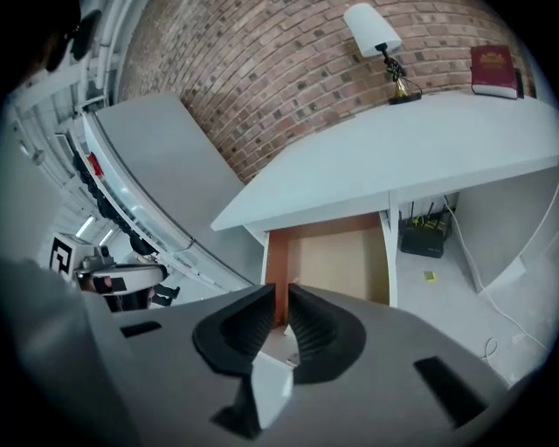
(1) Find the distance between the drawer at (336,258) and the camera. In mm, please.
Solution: 319 mm
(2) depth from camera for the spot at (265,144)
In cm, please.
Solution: 68.6 cm
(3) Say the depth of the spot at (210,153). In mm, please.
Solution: 680 mm
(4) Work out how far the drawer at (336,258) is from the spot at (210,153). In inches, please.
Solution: 32.9 in
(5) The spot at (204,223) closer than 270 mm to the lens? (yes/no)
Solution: No
